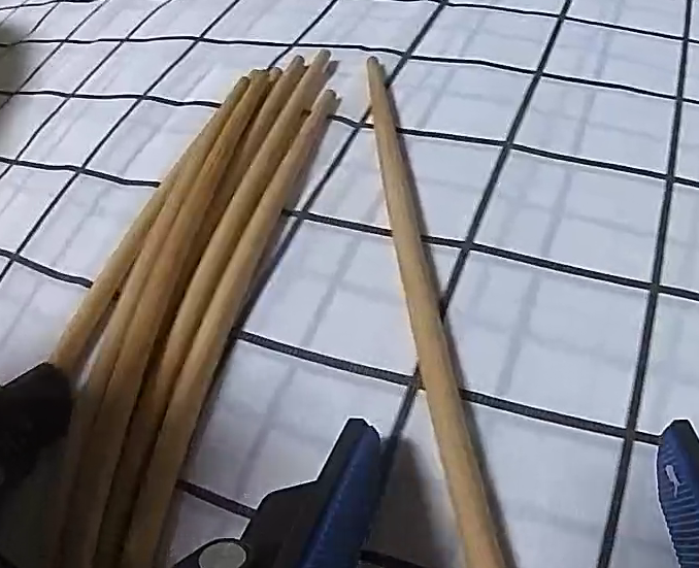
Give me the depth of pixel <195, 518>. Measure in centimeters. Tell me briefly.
Pixel <195, 518> is at a depth of 12.8 cm.
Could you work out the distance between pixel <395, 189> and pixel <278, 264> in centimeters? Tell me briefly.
Measured in 3D, the distance from pixel <395, 189> to pixel <278, 264> is 3.6 cm.
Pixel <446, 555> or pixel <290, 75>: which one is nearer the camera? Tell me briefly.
Of pixel <446, 555> and pixel <290, 75>, nearest the camera position is pixel <446, 555>.
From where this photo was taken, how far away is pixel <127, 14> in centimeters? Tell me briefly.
The distance from the camera to pixel <127, 14> is 28.2 cm.
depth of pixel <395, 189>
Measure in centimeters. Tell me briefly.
Pixel <395, 189> has a depth from the camera of 16.7 cm.
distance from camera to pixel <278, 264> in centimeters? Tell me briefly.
From where the picture was taken, pixel <278, 264> is about 16.4 cm away.
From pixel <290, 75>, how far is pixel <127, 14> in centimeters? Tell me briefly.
Measured point to point, pixel <290, 75> and pixel <127, 14> are 13.6 cm apart.
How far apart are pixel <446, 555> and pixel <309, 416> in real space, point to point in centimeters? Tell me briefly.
The 3D distance between pixel <446, 555> and pixel <309, 416> comes to 4.2 cm.
